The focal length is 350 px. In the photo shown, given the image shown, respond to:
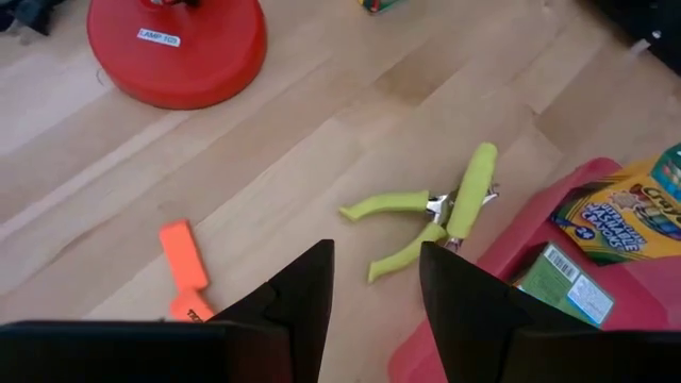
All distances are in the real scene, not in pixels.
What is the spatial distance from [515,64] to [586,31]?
0.120 m

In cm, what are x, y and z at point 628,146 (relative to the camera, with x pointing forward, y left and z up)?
(37.3, -31.1, 5.3)

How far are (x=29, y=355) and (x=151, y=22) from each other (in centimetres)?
32.8

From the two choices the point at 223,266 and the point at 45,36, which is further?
the point at 45,36

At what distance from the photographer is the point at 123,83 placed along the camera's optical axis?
28.0 centimetres

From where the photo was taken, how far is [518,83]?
372 mm

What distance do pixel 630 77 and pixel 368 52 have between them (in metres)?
0.317

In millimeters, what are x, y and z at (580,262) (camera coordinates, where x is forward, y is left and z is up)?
(323, -224, -64)

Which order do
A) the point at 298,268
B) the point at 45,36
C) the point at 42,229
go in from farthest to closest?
1. the point at 45,36
2. the point at 42,229
3. the point at 298,268

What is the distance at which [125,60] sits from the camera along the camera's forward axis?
0.279 metres

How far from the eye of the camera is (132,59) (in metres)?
0.280

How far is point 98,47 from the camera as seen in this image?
279 mm

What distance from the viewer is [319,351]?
0.084 metres

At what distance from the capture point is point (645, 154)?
373 mm

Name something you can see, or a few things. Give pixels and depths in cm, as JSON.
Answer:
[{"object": "yellow-green scissors", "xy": [445, 207], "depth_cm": 29.0}]

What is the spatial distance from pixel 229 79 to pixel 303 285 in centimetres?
26.8

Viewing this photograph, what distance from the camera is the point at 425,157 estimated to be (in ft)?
1.077

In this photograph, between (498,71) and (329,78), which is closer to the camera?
(329,78)
